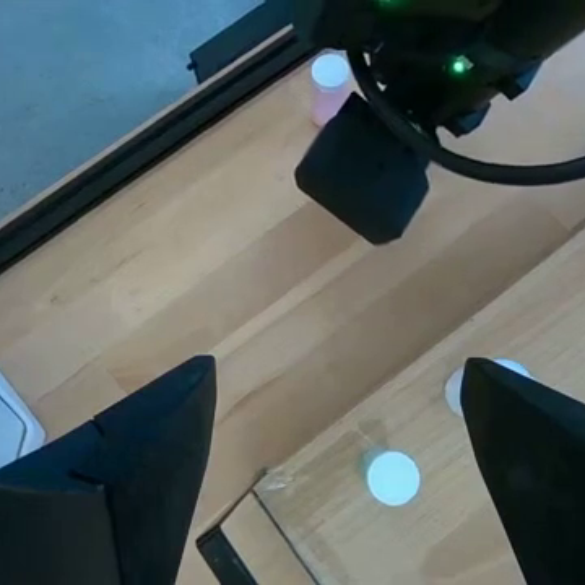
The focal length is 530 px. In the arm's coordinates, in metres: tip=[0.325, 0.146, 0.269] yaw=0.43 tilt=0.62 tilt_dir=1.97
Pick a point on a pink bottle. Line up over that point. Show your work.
Pink bottle: pixel (330, 72)
Spot straight below the gripper: (299, 427)
Error right in the image ≈ 0.022 m
Error up in the image ≈ 0.241 m
Image right, in the arm's axes = (cos(yaw), sin(yaw)) = (cos(0.43), sin(0.43)) = (0.909, 0.417)
Image up, in the arm's axes = (-sin(yaw), cos(yaw)) = (-0.417, 0.909)
Move = error right * image right + error up * image up = 0.022 * (0.909, 0.417) + 0.241 * (-0.417, 0.909) = (-0.080, 0.228) m
Goal = tip + move = (0.325, 0.146) + (-0.080, 0.228) = (0.245, 0.374) m
Length of the move = sqrt((-0.080)^2 + 0.228^2) = 0.242 m
Lined up before moving (within 0.02 m)? 0.242 >= 0.02, so no
